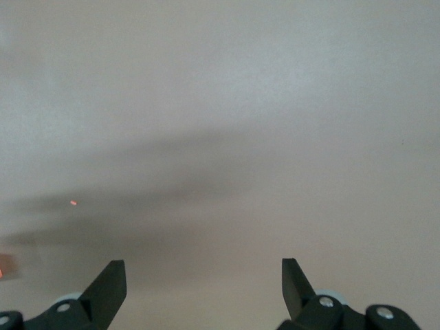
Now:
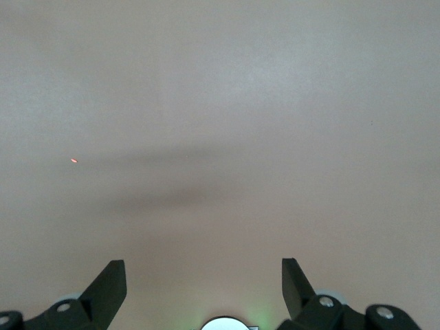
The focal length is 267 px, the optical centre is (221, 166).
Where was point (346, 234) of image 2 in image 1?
[377, 267]
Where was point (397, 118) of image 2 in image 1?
[431, 136]
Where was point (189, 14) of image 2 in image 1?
[185, 36]
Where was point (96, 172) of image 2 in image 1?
[98, 213]
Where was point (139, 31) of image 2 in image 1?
[132, 60]
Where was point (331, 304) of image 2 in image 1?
on the gripper
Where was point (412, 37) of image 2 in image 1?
out of view
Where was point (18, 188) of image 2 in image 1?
[18, 233]
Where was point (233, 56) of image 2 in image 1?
[238, 79]
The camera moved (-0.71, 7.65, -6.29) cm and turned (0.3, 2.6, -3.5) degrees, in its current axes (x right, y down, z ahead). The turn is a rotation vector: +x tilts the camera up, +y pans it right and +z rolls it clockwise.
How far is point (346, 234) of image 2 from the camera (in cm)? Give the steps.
In image 1: (377, 267)
Lens distortion: small
With the camera's turn undone = (377, 267) rotated by (-0.3, -2.6, 3.5) degrees = (355, 275)
Shift in y = 275 - 234 = 41 px
Pixels from centre = 275 - 166 = 109 px
Depth = (focal length * move down - pixels from centre * move ahead) / shift = (267 * 7.65 - 109 * (-6.29)) / 41 = (2042.55 - (-685.61)) / 41 = 2728.16 / 41 = 66.5 cm
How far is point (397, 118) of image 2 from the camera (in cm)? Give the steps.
In image 1: (431, 136)
Lens distortion: small
With the camera's turn undone = (431, 136) rotated by (-0.3, -2.6, 3.5) degrees = (413, 150)
Shift in y = 150 - 118 = 32 px
Pixels from centre = 150 - 166 = -16 px
Depth = (focal length * move down - pixels from centre * move ahead) / shift = (267 * 7.65 - (-16) * (-6.29)) / 32 = (2042.55 - 100.64) / 32 = 1941.91 / 32 = 60.7 cm
